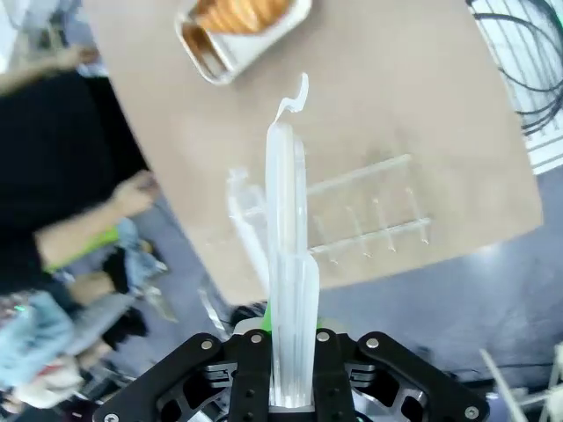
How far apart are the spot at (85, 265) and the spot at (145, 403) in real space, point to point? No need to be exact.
3.61 m
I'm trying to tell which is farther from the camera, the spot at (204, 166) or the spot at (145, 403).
The spot at (204, 166)
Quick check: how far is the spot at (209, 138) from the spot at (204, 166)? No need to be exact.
0.05 m
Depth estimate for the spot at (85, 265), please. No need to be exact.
2.98 m
